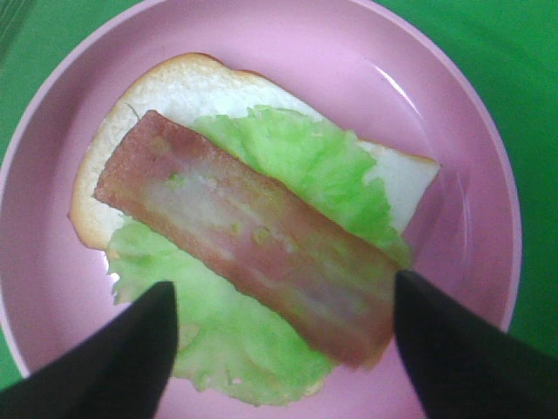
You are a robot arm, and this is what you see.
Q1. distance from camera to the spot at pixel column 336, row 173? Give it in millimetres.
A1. approximately 179 mm

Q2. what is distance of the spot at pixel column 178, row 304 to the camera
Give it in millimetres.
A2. approximately 174 mm

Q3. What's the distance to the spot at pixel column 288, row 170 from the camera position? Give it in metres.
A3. approximately 0.178 m

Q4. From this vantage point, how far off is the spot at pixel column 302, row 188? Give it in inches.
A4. approximately 7.0 in

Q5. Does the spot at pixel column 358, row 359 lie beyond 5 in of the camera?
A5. yes

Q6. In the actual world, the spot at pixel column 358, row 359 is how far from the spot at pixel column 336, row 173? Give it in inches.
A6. approximately 2.9 in

